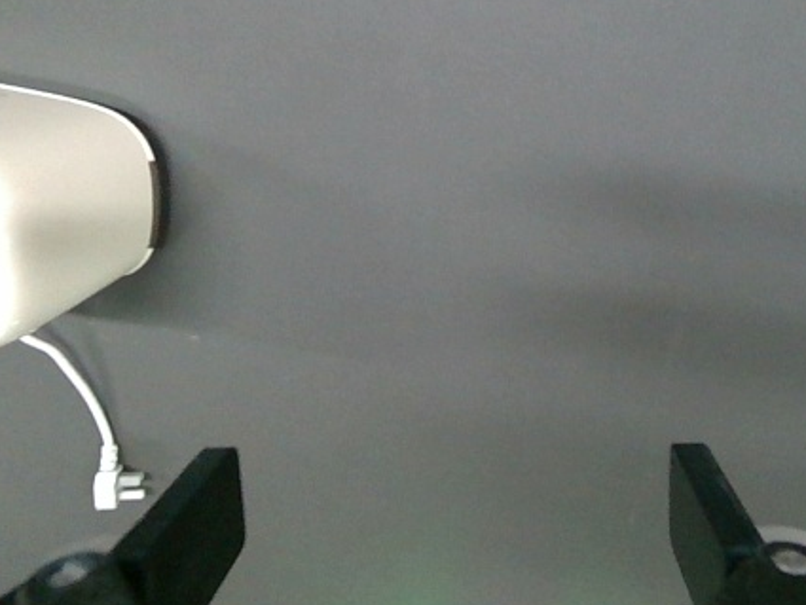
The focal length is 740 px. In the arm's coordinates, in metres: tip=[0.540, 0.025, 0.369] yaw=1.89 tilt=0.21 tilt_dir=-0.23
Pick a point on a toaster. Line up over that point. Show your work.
Toaster: pixel (18, 226)
Where the gripper would land: (548, 160)
Error right in the image ≈ -0.292 m
Error up in the image ≈ -0.006 m
Image right, in the arm's axes = (cos(yaw), sin(yaw)) = (cos(1.89), sin(1.89)) = (-0.314, 0.949)
Image up, in the arm's axes = (-sin(yaw), cos(yaw)) = (-0.949, -0.314)
Move = error right * image right + error up * image up = -0.292 * (-0.314, 0.949) + (-0.006) * (-0.949, -0.314) = (0.097, -0.275) m
Target = tip + move = (0.540, 0.025) + (0.097, -0.275) = (0.637, -0.250) m
Length of the move = sqrt(0.097^2 + (-0.275)^2) = 0.292 m
Lined up before moving (within 0.02 m)? 0.292 >= 0.02, so no
